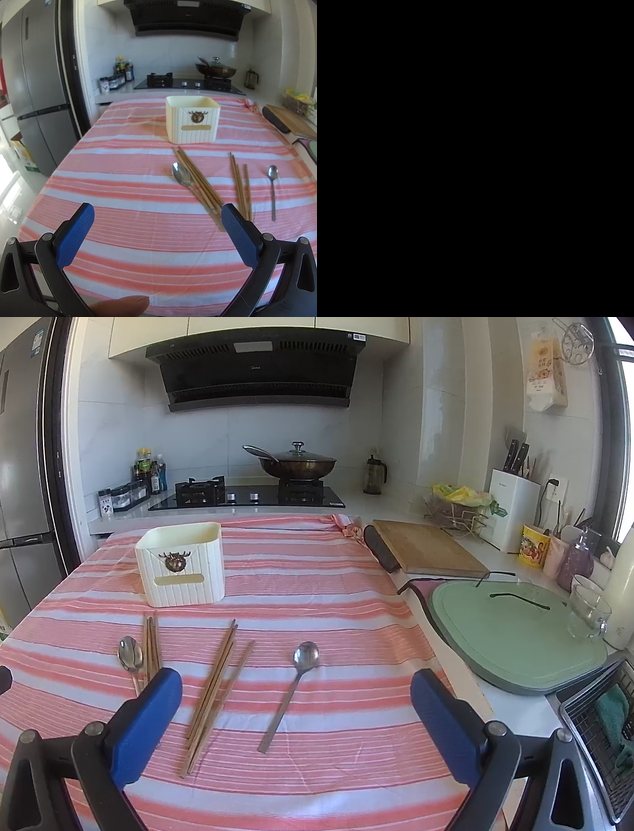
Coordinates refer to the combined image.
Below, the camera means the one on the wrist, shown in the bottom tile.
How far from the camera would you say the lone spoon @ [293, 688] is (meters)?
around 0.340 meters
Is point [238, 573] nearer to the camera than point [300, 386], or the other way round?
point [238, 573]
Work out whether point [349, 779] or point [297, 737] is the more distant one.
point [297, 737]
